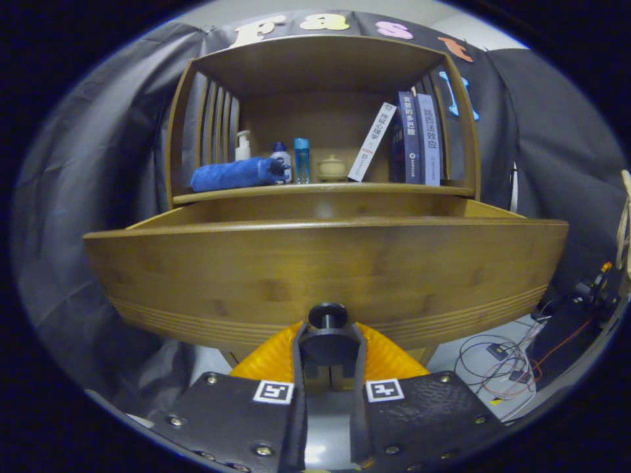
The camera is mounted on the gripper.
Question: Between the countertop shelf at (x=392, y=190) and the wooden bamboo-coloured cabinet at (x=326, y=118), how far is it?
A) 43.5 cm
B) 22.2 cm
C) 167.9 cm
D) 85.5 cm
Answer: A

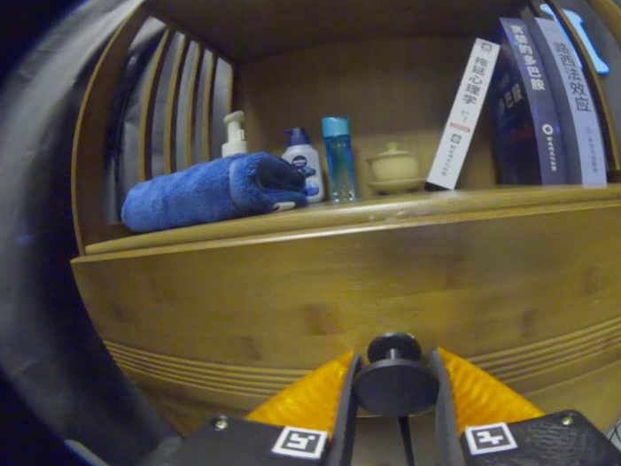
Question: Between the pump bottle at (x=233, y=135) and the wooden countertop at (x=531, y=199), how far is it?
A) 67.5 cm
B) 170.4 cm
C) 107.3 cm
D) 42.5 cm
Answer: D

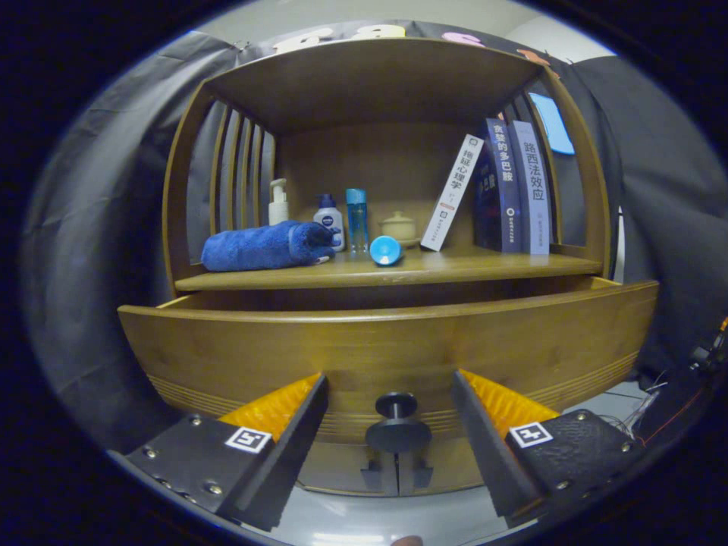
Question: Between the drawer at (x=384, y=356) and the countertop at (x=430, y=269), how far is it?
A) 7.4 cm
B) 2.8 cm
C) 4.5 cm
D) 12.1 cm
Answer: D

